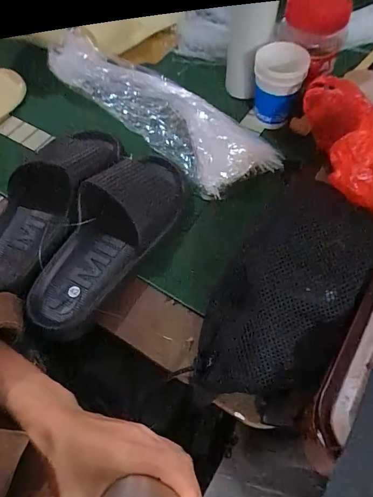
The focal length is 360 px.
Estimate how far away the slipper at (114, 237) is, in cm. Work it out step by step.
Edges: (166, 161), (33, 324)
Actual size parallel to the image plane: about 25.1 cm
Size in the image = sqrt((166 - 33)^2 + (324 - 161)^2) = 210 px
Distance from the camera = focal length * actual size / size in the image = 360 * 25.1 / 210 = 43.0 cm
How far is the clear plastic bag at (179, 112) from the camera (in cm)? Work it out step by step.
Edges: (70, 28), (272, 172)
Actual size parallel to the image plane: about 37.4 cm
Size in the image = sqrt((272 - 70)^2 + (172 - 28)^2) = 248 px
Distance from the camera = focal length * actual size / size in the image = 360 * 37.4 / 248 = 54.3 cm
